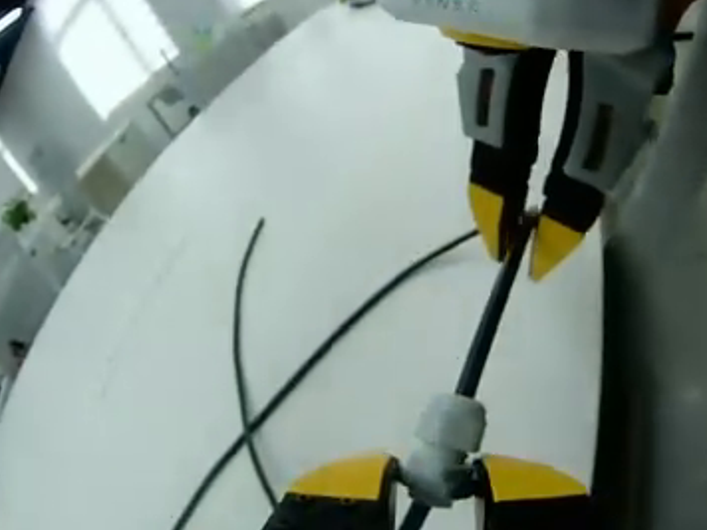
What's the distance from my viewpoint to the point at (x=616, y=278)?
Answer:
Approximately 0.247 meters.
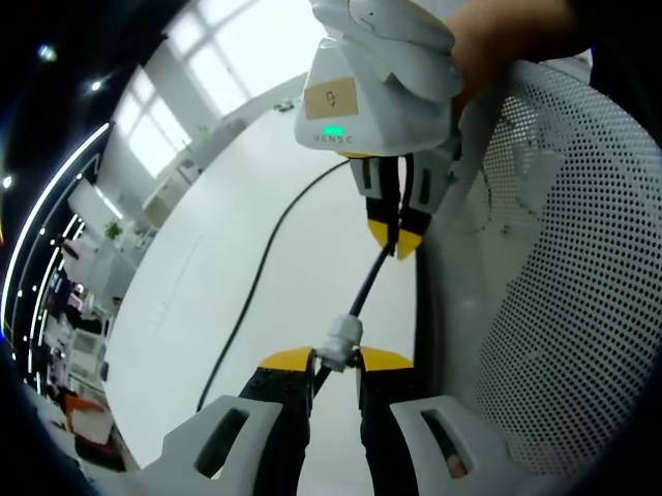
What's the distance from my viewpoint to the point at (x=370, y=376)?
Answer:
Approximately 0.075 meters.
